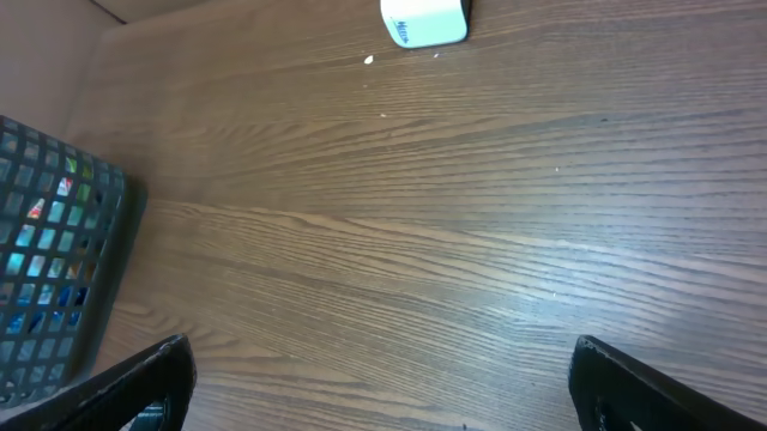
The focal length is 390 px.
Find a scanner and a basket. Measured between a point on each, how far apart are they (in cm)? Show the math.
Scanner: at (422, 19), depth ≈ 41.5 cm
Basket: at (49, 275), depth ≈ 51.5 cm
Difference in the image plane ≈ 56.8 cm
Depth difference = 51.5 - 41.5 = 10.0 cm
Straight-line distance = √(difference in the image plane² + depth difference²) = √(56.8² + 10.0²) = 57.7 cm
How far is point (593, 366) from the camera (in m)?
0.084
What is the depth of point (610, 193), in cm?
32.9
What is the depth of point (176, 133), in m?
0.641
